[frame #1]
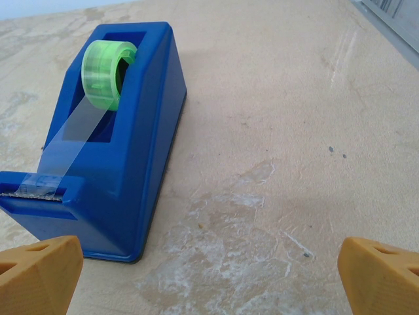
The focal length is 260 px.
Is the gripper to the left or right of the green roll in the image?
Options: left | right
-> right
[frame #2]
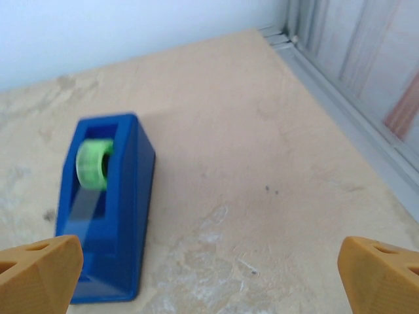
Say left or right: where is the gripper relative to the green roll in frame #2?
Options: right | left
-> right
